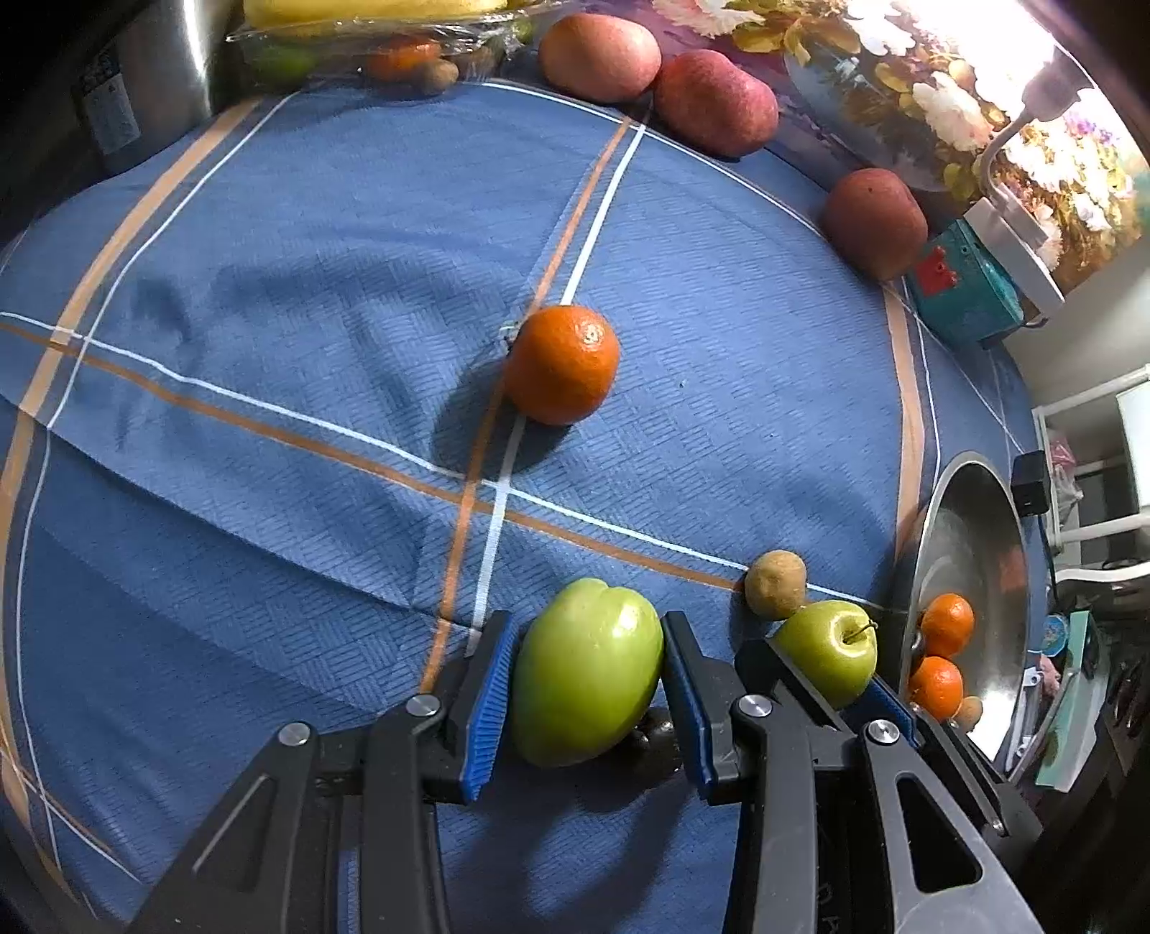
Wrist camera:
Prompt: How many cm is the oblong green apple from the camera along each axis? The axes are x right, y down, z forward; give signed x, y, z.
Response: 0.1, 4.0, 9.6

